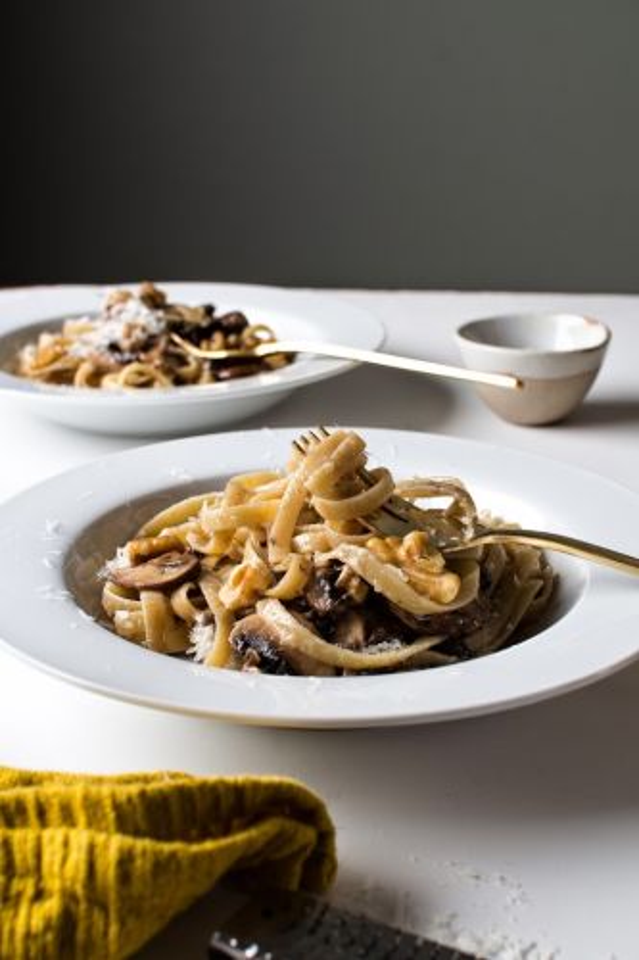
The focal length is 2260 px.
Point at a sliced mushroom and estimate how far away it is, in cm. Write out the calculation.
Location: (271, 649)
Opposite edges: (233, 628), (331, 674)
Size in the image = √((331 − 233)² + (674 − 628)²) = 108 px
Real size ≈ 4.2 cm
Depth = focal length × real size / size in the image = 2260 × 4.2 / 108 = 87.9 cm
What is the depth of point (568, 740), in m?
0.851
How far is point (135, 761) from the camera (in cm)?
84.5
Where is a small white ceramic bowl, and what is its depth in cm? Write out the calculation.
Location: (536, 361)
Opposite edges: (463, 358), (599, 365)
Size in the image = √((599 − 463)² + (365 − 358)²) = 136 px
Real size ≈ 7.1 cm
Depth = focal length × real size / size in the image = 2260 × 7.1 / 136 = 118.0 cm
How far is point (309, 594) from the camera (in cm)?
89.8
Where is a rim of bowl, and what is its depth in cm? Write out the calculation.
Location: (534, 350)
Opposite edges: (455, 333), (611, 335)
Size in the image = √((611 − 455)² + (335 − 333)²) = 156 px
Real size ≈ 8.3 cm
Depth = focal length × real size / size in the image = 2260 × 8.3 / 156 = 120.2 cm
